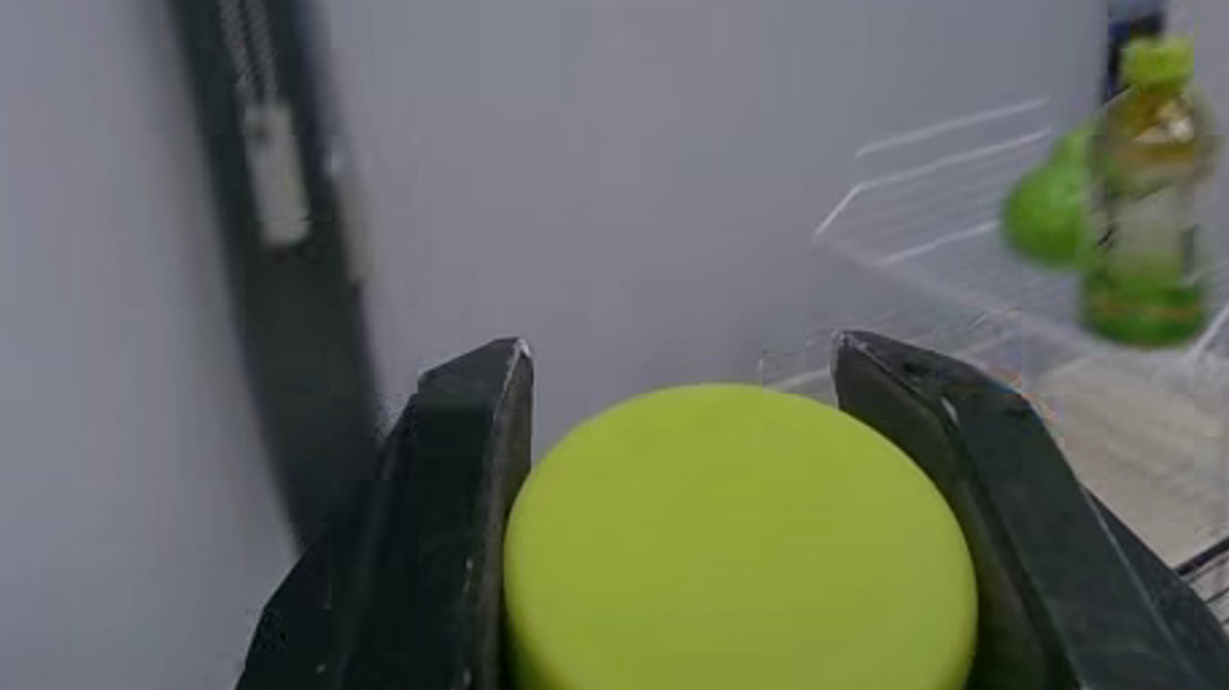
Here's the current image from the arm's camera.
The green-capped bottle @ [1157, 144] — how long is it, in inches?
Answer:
around 6 in
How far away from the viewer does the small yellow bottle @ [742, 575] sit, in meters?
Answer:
Roughly 0.07 m from the viewpoint.
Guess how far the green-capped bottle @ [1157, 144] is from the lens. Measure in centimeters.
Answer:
That's 52 cm.
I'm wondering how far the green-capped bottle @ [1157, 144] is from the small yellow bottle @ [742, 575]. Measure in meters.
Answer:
0.53 m or so.
